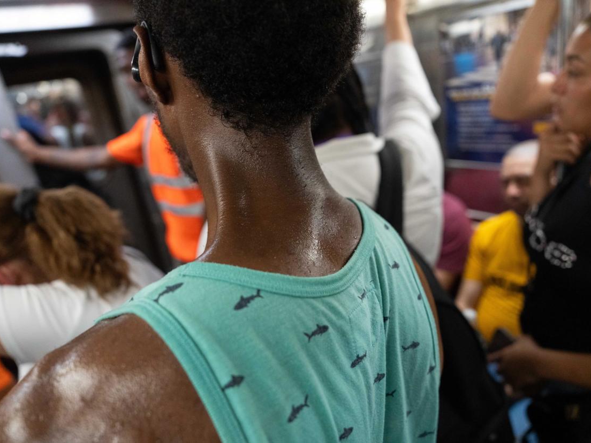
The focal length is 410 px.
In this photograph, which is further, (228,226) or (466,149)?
(466,149)

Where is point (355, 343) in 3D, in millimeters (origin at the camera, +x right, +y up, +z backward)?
(80, -162, -543)

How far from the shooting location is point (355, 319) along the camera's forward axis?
55 centimetres

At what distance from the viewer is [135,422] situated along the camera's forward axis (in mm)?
413

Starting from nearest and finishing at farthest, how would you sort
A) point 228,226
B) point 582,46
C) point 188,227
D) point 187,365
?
point 187,365, point 228,226, point 582,46, point 188,227

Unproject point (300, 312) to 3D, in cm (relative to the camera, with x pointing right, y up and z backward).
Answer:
(1, -11, -49)

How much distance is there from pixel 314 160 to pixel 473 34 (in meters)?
2.26

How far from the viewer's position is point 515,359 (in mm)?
1336

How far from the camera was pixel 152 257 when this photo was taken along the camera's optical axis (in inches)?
135

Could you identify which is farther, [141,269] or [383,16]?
[383,16]

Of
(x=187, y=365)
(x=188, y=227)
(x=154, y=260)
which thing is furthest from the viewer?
(x=154, y=260)

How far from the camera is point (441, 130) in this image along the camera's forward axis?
110 inches

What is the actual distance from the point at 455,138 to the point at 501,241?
89 cm

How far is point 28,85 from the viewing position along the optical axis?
2.76m

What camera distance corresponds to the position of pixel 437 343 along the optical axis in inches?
29.6

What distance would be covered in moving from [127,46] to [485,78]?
2.03 m

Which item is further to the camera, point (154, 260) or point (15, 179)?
point (154, 260)

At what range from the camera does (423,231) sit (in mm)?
1345

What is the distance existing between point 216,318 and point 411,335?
376mm

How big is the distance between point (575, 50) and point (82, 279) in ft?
4.93

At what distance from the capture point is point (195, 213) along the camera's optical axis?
2004 mm

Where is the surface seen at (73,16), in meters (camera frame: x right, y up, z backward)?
(-1.22, 1.13, -2.28)

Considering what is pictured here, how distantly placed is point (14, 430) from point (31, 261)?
93 centimetres
